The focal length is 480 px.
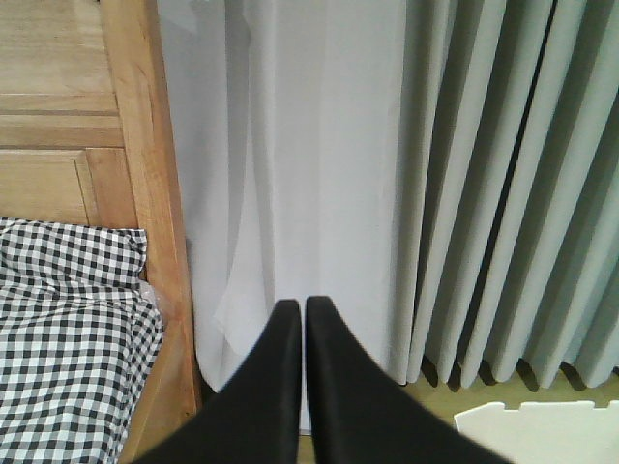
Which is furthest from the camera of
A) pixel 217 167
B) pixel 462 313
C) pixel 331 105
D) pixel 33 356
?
pixel 462 313

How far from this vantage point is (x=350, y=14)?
78.8cm

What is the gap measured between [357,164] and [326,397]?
812 mm

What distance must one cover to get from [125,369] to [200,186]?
0.37 meters

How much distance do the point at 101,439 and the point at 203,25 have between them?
24.97 inches

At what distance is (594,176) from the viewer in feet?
3.44

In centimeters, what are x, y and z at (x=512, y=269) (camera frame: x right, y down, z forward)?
(50.7, 13.7, 115.0)

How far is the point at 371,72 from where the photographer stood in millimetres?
816

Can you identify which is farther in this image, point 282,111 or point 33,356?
point 282,111

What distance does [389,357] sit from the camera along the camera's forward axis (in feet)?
3.99

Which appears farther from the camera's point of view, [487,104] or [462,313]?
[462,313]

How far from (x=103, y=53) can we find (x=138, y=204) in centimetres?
24.1

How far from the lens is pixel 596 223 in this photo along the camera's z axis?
105.1 centimetres

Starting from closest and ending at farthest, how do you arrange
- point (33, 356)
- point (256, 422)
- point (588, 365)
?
point (256, 422)
point (33, 356)
point (588, 365)

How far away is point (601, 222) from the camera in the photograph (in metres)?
1.04

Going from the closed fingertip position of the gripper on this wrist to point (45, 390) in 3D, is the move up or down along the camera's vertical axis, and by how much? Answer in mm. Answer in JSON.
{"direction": "down", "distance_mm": 195}

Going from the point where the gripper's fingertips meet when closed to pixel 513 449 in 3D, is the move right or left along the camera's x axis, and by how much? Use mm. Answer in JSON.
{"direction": "right", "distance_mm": 311}

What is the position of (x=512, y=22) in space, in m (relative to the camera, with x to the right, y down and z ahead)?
(0.387, -0.345, 0.880)

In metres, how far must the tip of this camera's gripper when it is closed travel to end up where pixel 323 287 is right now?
0.86

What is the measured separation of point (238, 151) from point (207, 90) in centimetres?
12.1

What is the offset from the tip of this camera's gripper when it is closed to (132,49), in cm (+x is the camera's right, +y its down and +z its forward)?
(-23.9, -26.2, 56.8)

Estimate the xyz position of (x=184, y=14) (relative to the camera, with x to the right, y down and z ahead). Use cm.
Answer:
(-19.1, -32.8, 79.9)

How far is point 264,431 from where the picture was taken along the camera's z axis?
6.5cm

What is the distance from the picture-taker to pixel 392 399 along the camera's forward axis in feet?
0.25

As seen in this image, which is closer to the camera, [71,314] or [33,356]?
[33,356]

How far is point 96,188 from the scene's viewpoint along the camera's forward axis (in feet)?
2.62

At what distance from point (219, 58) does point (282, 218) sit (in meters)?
0.30
